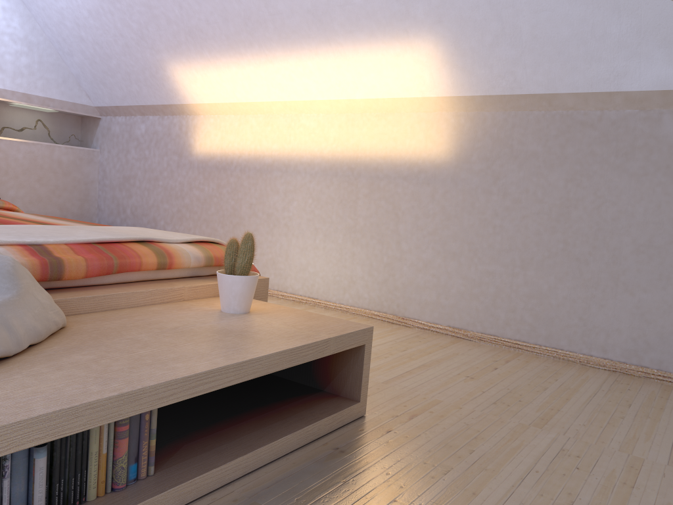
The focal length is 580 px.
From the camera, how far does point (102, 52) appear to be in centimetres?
437

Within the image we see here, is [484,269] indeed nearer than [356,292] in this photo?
Yes

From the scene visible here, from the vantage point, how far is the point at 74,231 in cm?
216

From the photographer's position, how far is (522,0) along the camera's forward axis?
2.60 m

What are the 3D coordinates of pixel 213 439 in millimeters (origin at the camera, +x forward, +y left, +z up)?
(1540, 326, -494)

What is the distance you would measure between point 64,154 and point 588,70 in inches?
158

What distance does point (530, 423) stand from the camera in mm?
2014

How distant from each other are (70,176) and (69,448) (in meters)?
4.22

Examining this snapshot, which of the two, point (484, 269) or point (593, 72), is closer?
point (593, 72)

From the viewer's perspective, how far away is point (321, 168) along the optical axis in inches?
147

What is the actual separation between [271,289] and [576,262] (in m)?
1.99

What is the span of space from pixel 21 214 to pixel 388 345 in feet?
6.46

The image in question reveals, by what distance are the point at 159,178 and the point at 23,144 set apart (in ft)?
3.47

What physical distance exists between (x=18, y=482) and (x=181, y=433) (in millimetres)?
527

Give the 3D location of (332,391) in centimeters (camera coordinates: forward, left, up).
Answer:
(198, 1, -47)

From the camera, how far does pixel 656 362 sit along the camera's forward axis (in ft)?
8.86

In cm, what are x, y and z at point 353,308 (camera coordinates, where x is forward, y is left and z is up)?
(361, -11, -34)

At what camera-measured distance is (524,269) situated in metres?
3.03

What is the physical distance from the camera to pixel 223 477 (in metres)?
1.41

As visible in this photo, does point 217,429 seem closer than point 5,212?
Yes

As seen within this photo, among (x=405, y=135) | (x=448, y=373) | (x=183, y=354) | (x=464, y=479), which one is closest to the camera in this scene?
(x=183, y=354)

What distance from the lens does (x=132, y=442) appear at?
1.27m

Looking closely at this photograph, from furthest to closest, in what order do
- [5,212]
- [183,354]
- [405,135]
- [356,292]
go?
[356,292], [405,135], [5,212], [183,354]
